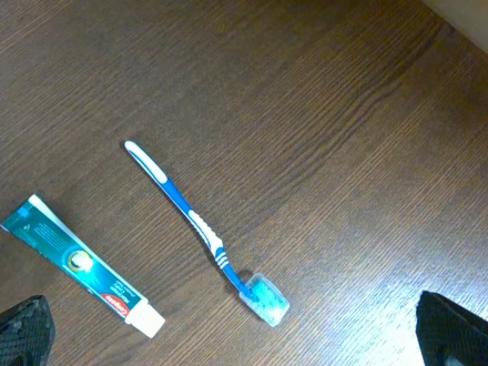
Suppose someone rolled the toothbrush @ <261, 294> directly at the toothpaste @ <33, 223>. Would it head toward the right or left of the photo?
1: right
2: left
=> 2: left
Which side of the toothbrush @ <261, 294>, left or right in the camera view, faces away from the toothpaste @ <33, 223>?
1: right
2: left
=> 1: right
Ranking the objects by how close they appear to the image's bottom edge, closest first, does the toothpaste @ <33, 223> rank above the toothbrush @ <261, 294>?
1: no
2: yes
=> 1: no
